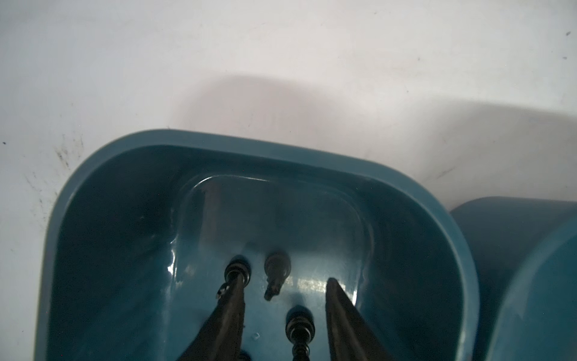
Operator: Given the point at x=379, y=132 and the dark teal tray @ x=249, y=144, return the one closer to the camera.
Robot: the dark teal tray @ x=249, y=144
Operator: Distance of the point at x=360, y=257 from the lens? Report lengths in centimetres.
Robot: roughly 13.6 cm
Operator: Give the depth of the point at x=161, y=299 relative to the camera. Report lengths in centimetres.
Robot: roughly 14.0 cm
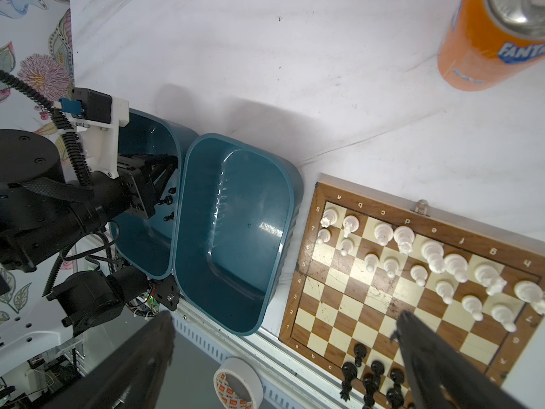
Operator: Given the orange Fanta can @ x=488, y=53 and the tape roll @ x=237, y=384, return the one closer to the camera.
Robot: the orange Fanta can
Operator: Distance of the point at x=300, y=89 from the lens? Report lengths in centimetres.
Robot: roughly 28.1 cm
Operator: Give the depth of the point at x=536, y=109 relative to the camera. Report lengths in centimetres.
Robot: roughly 18.5 cm
